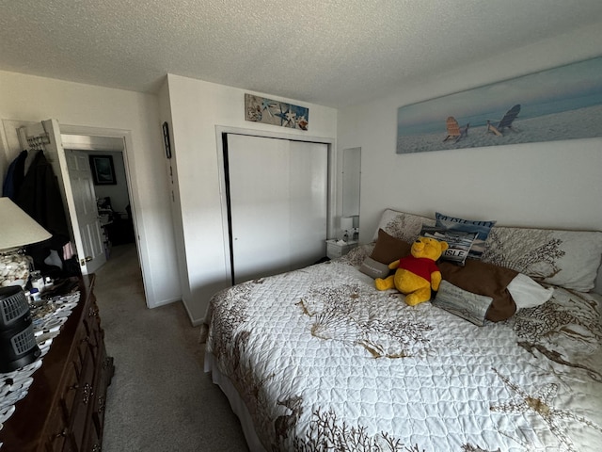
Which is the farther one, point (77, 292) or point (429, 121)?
point (429, 121)

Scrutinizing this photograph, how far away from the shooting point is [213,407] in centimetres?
157

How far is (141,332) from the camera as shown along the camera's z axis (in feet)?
7.57

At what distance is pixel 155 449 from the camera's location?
133 cm

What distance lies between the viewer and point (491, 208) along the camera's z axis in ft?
6.24

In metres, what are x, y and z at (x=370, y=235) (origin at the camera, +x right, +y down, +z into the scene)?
(0.81, 0.12, 2.87)

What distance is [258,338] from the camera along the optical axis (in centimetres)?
124

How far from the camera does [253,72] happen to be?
197 centimetres

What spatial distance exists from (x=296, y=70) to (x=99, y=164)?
5197 millimetres

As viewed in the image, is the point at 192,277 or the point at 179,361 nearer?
the point at 179,361

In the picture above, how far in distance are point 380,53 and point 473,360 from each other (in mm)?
1908

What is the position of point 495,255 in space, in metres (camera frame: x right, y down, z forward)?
(1.34, 0.20, 1.68)

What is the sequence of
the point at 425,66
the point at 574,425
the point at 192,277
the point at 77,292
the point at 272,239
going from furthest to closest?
the point at 272,239, the point at 192,277, the point at 425,66, the point at 77,292, the point at 574,425

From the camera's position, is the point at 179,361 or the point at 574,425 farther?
the point at 179,361

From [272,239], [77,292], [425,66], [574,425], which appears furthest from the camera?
[272,239]

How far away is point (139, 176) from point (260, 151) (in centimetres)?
126

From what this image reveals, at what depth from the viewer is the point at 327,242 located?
3.15 meters

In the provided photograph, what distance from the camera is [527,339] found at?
1.18 metres

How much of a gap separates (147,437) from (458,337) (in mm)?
1800

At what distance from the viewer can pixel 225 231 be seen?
2471 millimetres

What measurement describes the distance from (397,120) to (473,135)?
2.36 ft

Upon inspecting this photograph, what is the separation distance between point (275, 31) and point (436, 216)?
182 cm

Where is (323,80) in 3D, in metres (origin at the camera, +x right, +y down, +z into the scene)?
(0.20, -1.29, 2.15)
